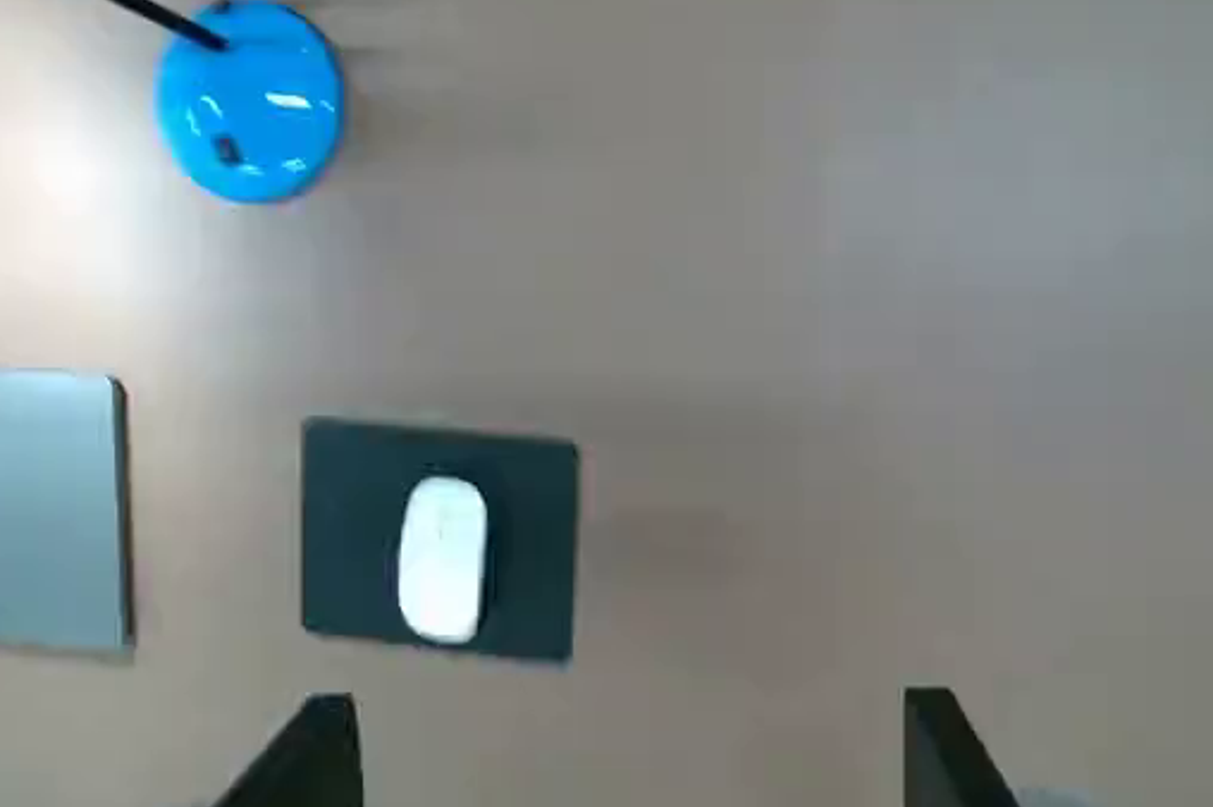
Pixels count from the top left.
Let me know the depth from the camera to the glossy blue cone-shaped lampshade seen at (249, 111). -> Approximately 0.625 m.
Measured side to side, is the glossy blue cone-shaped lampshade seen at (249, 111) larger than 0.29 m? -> No.
